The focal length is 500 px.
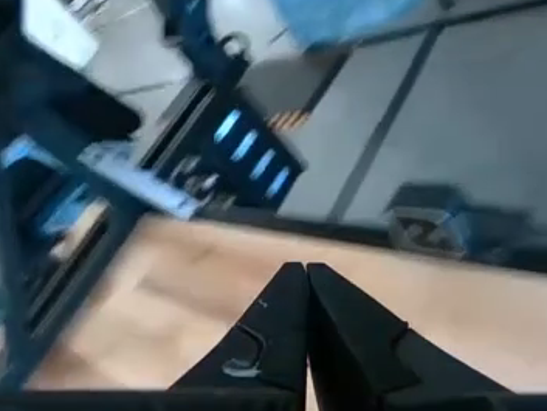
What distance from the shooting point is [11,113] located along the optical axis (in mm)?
590

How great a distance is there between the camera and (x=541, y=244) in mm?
311

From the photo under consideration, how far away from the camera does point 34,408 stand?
0.114 ft

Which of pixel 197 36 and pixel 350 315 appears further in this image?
pixel 197 36

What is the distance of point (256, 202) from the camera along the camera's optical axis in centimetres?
79.3

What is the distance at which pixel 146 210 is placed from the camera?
69.3 cm

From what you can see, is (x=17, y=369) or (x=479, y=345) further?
(x=17, y=369)

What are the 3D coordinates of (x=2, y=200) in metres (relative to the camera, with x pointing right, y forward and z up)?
(-0.320, 0.584, 0.006)

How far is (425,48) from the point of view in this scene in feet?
6.863

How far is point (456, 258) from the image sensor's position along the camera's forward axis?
13.57 inches

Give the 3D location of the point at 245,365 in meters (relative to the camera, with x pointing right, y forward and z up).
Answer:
(-0.004, 0.064, -0.020)

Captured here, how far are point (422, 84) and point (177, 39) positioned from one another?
55.34 inches

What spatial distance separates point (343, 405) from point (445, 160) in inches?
63.88

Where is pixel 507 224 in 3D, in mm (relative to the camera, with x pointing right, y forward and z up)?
(148, 319, -12)

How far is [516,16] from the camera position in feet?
6.160

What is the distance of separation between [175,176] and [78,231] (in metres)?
0.155

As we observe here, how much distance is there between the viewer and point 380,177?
5.659 feet

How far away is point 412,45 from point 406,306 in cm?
198.5

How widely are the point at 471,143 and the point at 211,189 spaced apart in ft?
3.654

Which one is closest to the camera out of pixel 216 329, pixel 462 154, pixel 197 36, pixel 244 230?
pixel 216 329

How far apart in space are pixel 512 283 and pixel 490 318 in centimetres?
2.7

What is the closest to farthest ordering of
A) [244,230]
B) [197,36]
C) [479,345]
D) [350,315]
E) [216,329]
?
[350,315], [479,345], [216,329], [244,230], [197,36]

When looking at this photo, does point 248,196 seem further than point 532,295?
Yes
